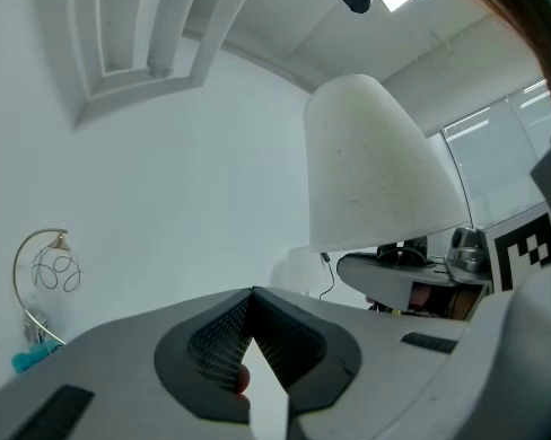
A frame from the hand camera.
<question>I'm checking: the shade at (379, 183) further than 20 cm from the camera? Yes or no?</question>
<answer>no</answer>
<question>pixel (394, 76) further from lens than pixel (101, 254)
Yes or no?</question>
<answer>yes</answer>
<question>Determine whether pixel (185, 70) or pixel (370, 218) is closer to the camera.</question>
<answer>pixel (370, 218)</answer>
<question>Pixel (355, 56): how much farther than pixel (104, 252) in centimeters?</question>
<answer>115.7</answer>
<question>Camera distance of pixel (165, 236) in centimeters?</question>
<answer>55.7</answer>
